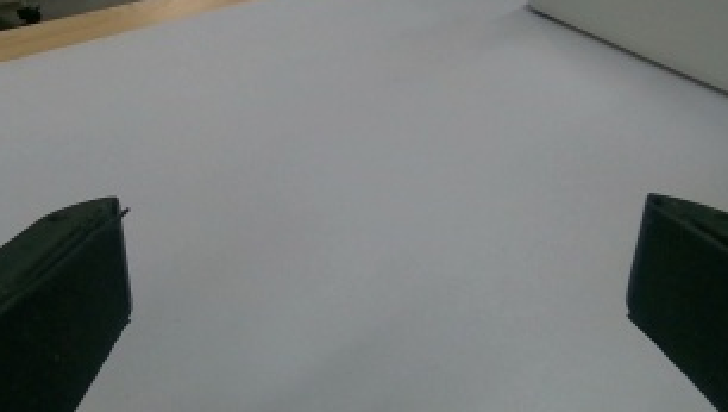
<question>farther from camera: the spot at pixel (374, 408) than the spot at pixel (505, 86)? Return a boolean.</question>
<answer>False</answer>
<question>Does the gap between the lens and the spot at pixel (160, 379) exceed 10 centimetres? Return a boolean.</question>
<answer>True</answer>
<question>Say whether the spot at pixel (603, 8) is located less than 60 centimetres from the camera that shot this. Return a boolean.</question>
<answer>True</answer>
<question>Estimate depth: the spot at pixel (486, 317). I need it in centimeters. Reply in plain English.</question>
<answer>About 21.1 centimetres from the camera.</answer>
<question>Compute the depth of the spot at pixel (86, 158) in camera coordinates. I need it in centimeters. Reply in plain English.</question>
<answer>About 25.7 centimetres from the camera.</answer>
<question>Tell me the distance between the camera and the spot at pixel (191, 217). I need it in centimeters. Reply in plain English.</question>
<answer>It's about 23.4 centimetres away.</answer>
